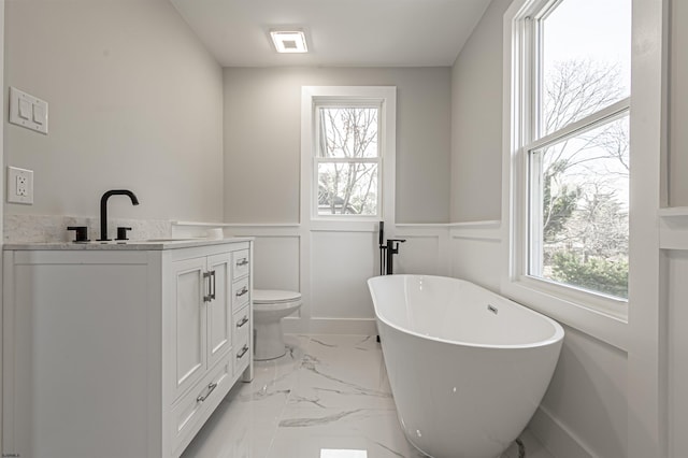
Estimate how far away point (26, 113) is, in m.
1.308
